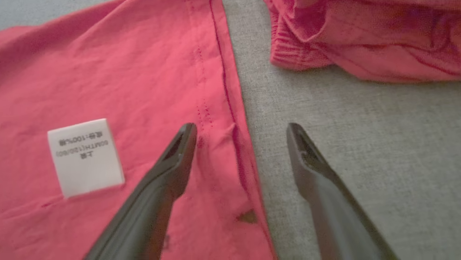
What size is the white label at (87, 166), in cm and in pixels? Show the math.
Real size ≈ 3.2 cm
Endpoints: (77, 124), (94, 190)
Size in pixels = √((94 − 77)² + (190 − 124)²) = 68 px
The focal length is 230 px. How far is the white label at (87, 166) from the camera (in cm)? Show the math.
Distance = focal length × real size / size in pixels = 230 × 3.2 / 68 = 10.8 cm
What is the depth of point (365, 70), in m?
0.12
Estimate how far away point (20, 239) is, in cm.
10.1
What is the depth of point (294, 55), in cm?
12.6
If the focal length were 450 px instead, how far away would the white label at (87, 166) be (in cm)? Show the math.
Distance = focal length × real size / size in pixels = 450 × 3.2 / 68 = 21.2 cm
